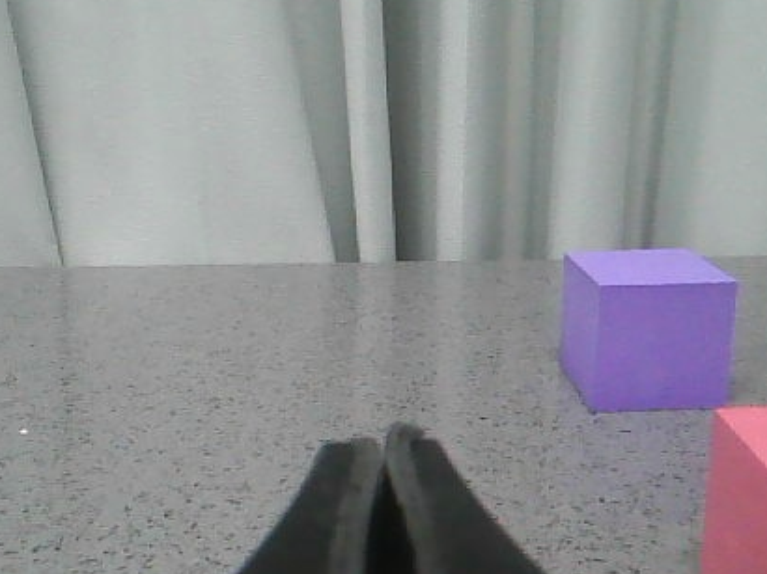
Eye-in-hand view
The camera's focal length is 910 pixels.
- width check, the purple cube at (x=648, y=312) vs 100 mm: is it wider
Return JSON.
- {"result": false}
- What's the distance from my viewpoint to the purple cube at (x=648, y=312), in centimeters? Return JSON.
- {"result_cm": 39.9}
